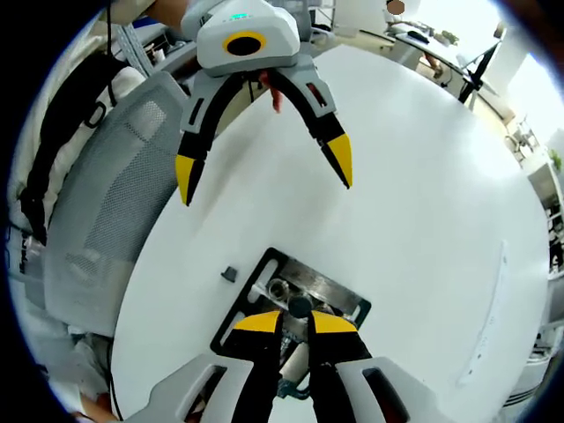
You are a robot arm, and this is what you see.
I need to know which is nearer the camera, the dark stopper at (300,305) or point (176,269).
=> The closer one is the dark stopper at (300,305).
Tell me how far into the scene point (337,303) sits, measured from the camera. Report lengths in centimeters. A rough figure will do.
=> It's 15 cm away.
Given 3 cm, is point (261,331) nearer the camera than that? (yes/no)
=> No
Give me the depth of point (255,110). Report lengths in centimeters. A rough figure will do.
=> The camera is 29 cm from point (255,110).
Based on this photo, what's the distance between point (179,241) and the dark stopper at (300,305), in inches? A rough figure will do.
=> Roughly 7 in.
